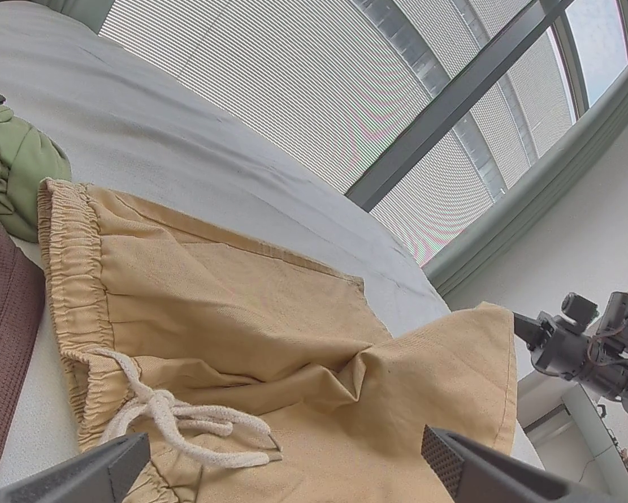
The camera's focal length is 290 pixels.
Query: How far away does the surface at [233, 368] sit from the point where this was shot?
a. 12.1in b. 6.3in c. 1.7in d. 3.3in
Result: b.
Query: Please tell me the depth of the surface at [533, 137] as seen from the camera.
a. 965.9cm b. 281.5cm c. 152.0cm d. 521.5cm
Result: c.
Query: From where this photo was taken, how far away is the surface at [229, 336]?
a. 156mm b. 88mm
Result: a.
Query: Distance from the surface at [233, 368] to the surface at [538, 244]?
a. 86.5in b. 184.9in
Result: a.
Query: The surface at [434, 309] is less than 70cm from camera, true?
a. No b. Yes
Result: a.
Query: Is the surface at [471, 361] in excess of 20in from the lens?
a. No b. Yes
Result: a.
